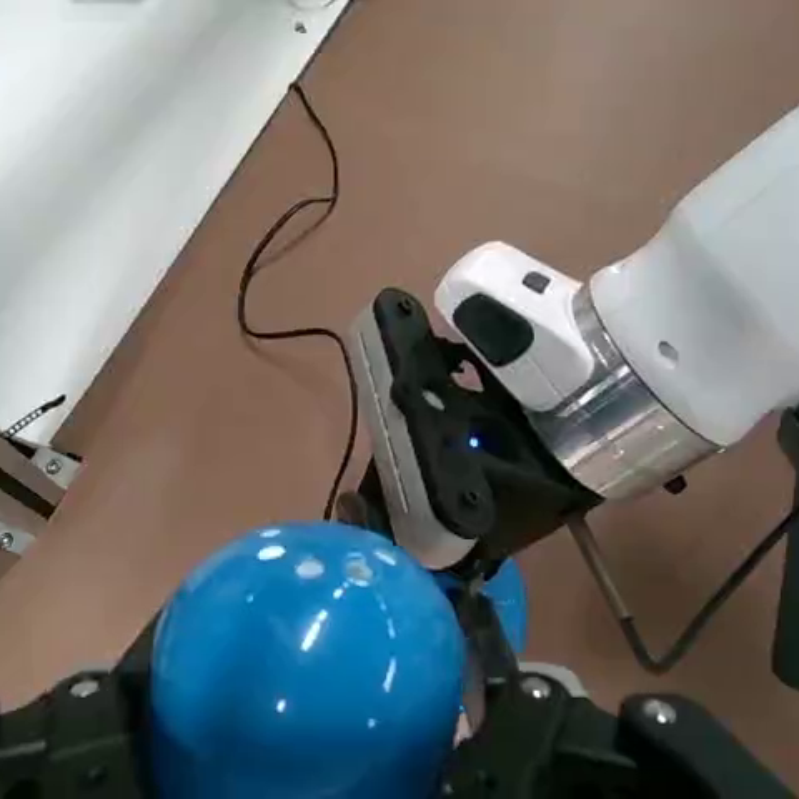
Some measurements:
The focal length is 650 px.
The lampshade at (308, 658) sits 47 mm from the gripper's fingertips.
